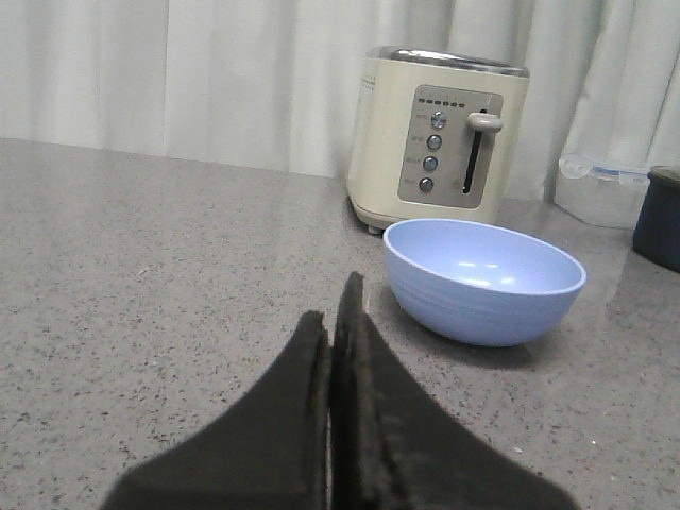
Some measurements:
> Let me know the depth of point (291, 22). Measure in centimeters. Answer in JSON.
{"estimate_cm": 70.2}
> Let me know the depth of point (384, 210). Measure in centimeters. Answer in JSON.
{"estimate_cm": 51.2}
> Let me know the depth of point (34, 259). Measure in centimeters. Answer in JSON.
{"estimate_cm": 38.4}
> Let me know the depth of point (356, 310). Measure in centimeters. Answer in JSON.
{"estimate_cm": 11.4}
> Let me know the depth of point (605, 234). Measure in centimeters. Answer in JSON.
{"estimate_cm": 65.2}
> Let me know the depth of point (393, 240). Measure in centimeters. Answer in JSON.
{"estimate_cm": 37.6}
